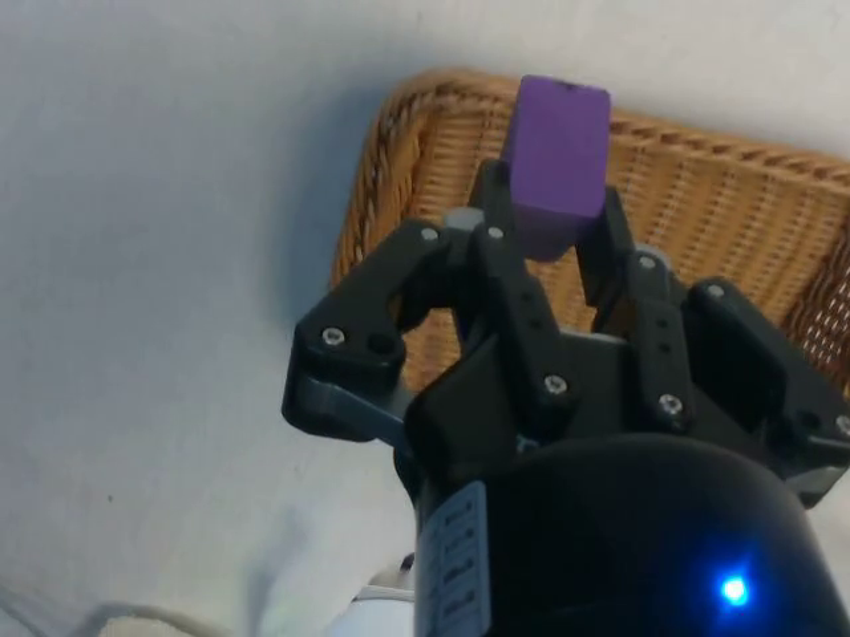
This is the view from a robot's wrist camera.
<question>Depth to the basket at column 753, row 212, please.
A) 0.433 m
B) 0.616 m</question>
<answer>A</answer>
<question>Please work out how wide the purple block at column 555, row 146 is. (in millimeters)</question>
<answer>25 mm</answer>
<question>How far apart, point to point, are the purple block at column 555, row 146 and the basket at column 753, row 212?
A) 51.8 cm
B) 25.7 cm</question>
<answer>B</answer>
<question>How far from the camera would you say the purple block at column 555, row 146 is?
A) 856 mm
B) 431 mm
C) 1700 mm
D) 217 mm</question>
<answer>D</answer>
